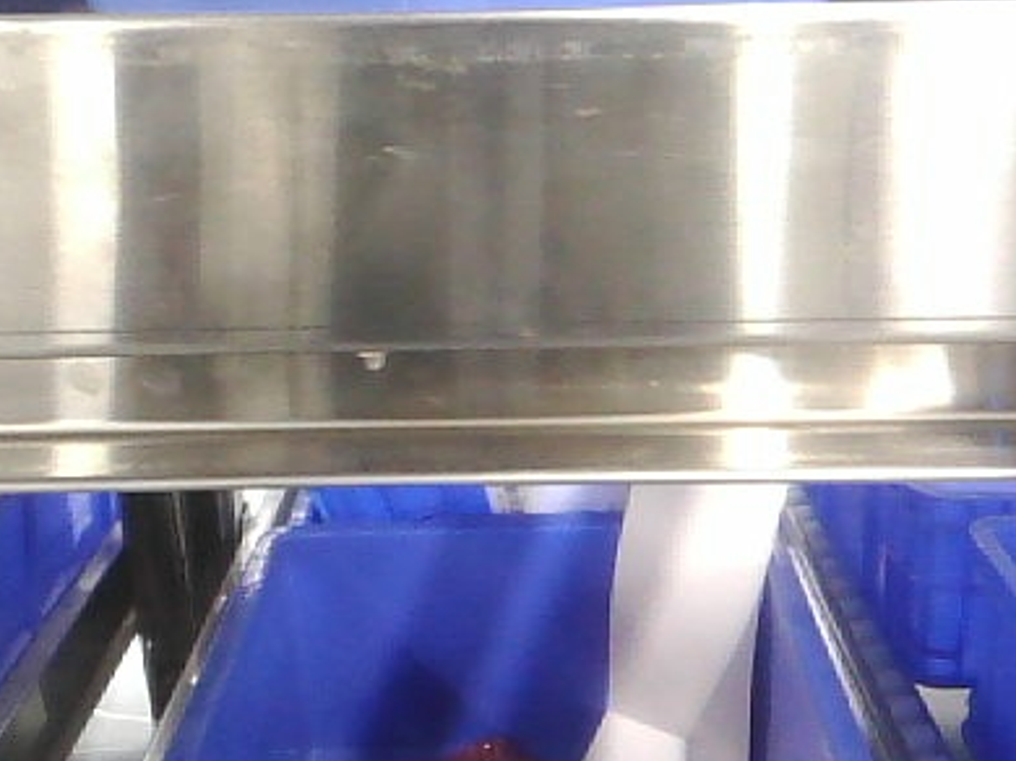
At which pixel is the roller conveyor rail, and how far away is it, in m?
(889, 710), 0.983 m
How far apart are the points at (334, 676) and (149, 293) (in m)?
0.69
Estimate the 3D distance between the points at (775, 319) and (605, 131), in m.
0.05
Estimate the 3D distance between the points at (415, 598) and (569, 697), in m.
0.13
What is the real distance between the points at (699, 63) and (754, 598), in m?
0.62
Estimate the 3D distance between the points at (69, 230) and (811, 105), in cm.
15.0
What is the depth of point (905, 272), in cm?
26.0
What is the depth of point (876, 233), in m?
0.26
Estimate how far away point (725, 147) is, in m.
0.26
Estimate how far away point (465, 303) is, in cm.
26.3
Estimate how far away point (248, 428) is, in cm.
30.0
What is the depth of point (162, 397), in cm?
30.0
